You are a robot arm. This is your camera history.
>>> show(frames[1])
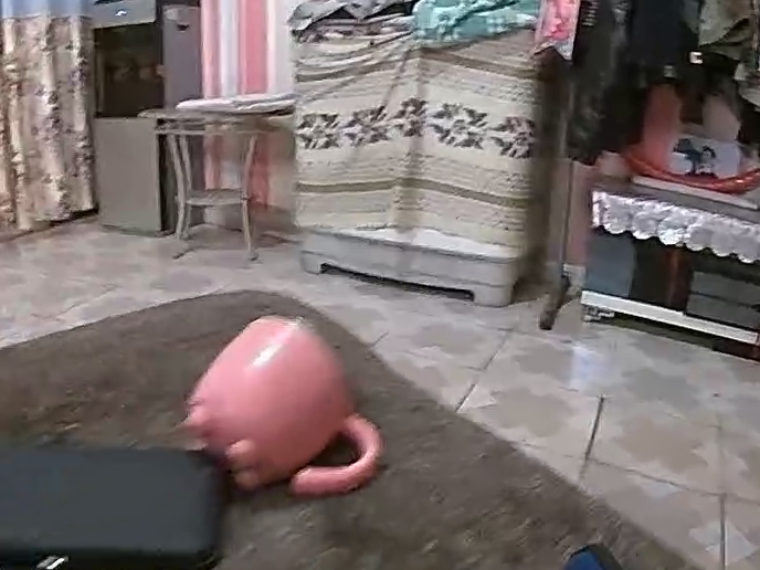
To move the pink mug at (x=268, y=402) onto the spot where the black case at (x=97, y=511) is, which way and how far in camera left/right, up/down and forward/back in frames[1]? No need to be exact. 3 in to the left, 2 in down and 1 in back.
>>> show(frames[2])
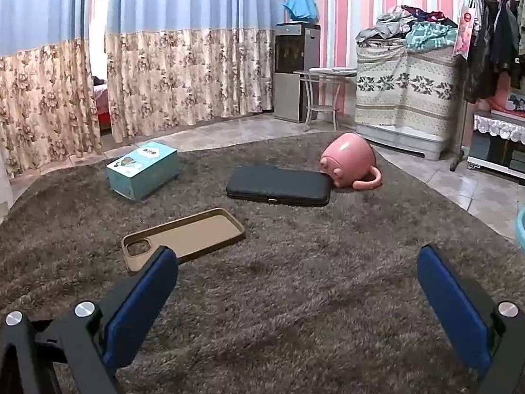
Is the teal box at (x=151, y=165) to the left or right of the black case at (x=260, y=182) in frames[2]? Left.
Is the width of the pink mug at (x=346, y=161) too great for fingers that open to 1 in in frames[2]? Yes.
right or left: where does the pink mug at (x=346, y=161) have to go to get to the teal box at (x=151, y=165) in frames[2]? Left.
